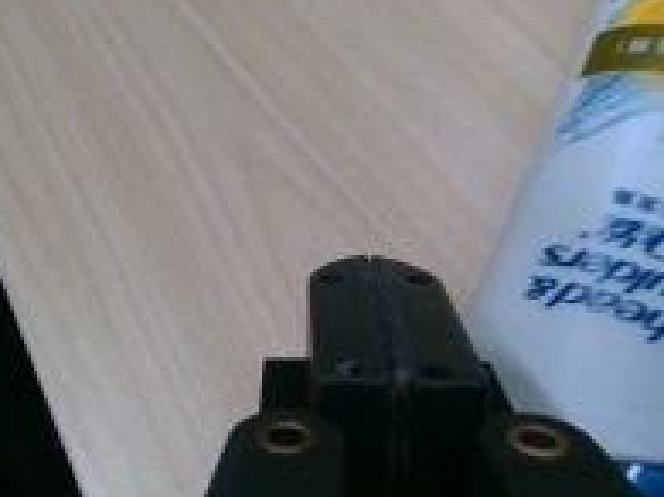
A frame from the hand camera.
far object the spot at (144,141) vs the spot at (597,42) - The spot at (144,141).
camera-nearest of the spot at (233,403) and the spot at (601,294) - The spot at (601,294).
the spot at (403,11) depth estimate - 21.0 centimeters.
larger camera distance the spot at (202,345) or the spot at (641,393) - The spot at (202,345).
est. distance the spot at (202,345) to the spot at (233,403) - 1.6 centimeters.
